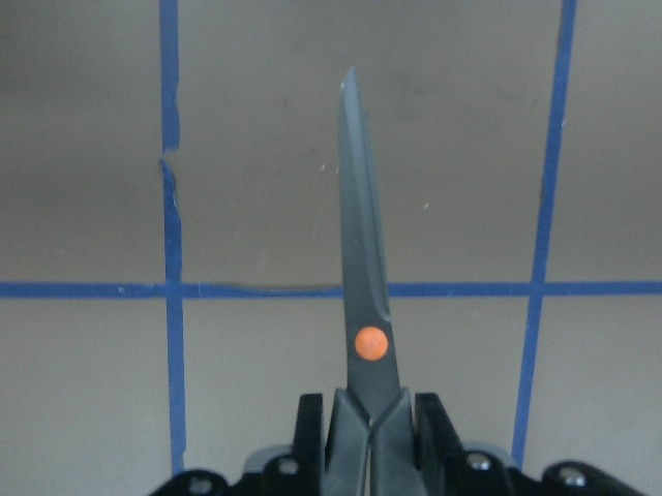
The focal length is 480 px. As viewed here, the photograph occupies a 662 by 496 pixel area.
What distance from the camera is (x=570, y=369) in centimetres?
34.2

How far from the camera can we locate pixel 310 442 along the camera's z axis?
0.415 feet

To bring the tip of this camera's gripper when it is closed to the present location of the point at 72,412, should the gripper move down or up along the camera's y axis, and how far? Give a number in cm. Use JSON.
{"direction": "down", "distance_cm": 4.6}

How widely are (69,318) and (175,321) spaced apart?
6.3 centimetres

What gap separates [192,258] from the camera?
297 millimetres

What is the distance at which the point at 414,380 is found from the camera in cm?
33.0

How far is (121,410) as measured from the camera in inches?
12.14

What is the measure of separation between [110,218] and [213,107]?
0.09 metres

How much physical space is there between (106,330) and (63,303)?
0.097ft

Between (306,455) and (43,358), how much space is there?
0.811 ft

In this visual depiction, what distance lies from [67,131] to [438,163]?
221 millimetres

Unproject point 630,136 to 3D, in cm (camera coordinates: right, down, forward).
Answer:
(19.7, -7.5, 31.6)

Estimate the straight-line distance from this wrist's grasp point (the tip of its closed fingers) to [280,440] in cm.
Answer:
18.6

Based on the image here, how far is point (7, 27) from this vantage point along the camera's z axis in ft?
0.86

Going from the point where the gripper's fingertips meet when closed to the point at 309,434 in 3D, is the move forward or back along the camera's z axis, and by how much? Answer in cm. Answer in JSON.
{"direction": "back", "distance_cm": 3.0}

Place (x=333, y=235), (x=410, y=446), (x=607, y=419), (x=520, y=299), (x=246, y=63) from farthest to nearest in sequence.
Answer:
(x=607, y=419)
(x=520, y=299)
(x=333, y=235)
(x=246, y=63)
(x=410, y=446)

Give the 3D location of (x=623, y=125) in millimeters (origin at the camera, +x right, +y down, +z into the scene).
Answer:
(191, -82, 315)

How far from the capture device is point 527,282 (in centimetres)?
32.6

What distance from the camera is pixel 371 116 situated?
0.966 feet

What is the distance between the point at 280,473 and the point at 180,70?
0.786 ft

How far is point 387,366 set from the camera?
150mm

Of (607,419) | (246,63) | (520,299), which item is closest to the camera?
(246,63)

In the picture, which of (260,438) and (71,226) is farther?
(260,438)

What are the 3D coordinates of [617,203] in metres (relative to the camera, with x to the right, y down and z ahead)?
(0.192, -0.032, 0.324)

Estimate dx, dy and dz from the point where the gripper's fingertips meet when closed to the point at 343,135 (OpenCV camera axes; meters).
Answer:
(-0.008, -0.094, -0.007)

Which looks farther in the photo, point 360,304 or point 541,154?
point 541,154

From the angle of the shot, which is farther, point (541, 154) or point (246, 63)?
point (541, 154)
